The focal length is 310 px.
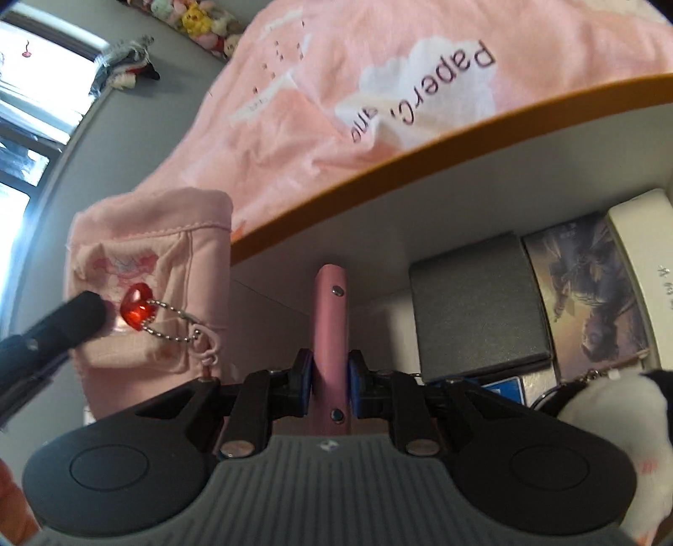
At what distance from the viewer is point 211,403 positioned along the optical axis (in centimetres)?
7.7

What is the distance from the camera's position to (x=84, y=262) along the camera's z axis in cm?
10.9

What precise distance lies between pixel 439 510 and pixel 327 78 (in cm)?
35.7

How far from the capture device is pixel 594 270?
129 millimetres

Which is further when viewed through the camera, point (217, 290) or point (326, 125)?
point (326, 125)

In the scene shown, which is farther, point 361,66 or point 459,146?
point 361,66

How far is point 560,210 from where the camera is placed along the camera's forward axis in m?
0.137

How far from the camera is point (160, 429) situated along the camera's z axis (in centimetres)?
5.7

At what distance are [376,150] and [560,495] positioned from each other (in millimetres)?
272

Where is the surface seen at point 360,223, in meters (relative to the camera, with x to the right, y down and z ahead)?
(0.014, -0.029, 0.152)

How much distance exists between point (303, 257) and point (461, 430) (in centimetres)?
13.3

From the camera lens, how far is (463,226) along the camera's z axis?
154mm

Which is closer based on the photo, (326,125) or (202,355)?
(202,355)

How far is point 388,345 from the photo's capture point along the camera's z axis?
8.56 inches

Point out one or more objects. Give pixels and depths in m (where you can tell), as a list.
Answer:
- flat pink binder (332, 303): 0.143 m
- dark grey case (475, 311): 0.158 m
- red heart charm (137, 311): 0.110 m
- white-and-black plush (610, 420)
- white box (644, 269)
- picture card (589, 294): 0.129 m

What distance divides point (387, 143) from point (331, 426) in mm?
230

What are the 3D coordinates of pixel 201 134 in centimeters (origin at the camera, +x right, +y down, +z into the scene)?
(-25.3, -28.5, 52.2)

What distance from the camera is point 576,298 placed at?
0.134m
